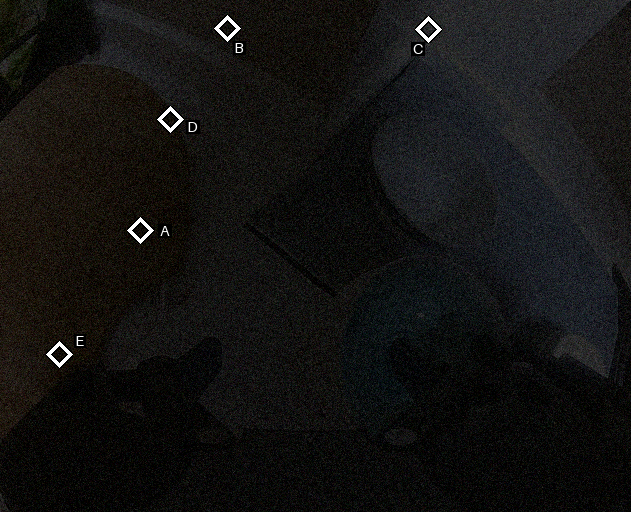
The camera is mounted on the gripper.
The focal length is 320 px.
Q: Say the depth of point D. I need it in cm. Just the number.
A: 22.7
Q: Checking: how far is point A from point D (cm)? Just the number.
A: 9.9
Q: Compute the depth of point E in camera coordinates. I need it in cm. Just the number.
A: 15.7
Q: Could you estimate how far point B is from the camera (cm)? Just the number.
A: 18.9
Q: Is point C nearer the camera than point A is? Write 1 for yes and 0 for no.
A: 0
